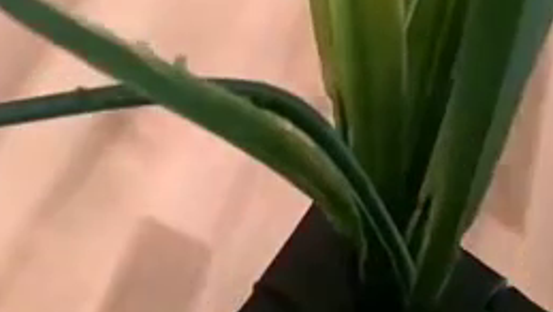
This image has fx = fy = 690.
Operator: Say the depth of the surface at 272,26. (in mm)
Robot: I'd estimate 449 mm.
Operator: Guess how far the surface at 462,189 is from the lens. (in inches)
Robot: Approximately 3.2 in.
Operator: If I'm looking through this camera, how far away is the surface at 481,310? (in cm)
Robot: I'd estimate 6.8 cm.
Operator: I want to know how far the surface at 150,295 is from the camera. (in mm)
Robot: About 360 mm from the camera.
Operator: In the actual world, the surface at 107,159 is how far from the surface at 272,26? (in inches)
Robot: Best guess: 5.6 in.
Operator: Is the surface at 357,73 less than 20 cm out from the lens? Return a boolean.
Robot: true
